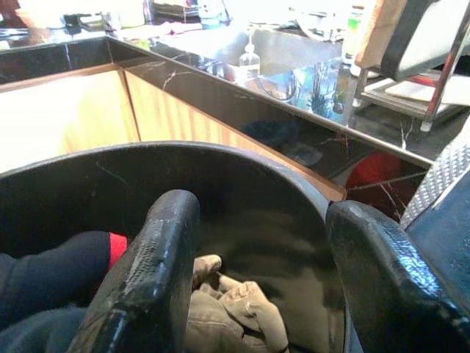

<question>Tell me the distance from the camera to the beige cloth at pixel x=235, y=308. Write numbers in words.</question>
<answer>ten inches</answer>
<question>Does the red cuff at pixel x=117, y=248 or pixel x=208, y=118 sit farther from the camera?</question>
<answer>pixel x=208, y=118</answer>
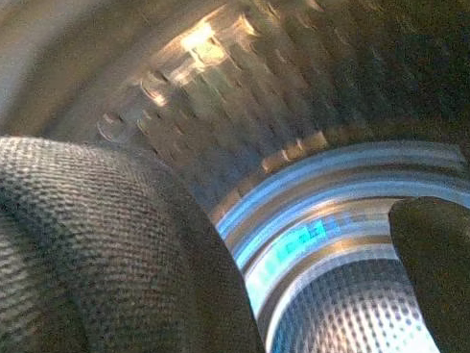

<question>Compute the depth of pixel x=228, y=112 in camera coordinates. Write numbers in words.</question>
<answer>sixteen inches</answer>
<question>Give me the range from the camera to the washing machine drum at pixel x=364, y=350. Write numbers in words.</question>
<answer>twenty inches</answer>
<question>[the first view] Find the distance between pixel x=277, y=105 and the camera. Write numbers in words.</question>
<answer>twenty inches</answer>
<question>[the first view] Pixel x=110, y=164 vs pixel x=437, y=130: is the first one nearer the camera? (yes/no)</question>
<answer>yes</answer>
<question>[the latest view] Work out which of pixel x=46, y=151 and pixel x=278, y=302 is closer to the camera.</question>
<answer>pixel x=46, y=151</answer>
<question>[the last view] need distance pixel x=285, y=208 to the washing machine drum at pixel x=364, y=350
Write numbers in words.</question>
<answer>eight inches</answer>
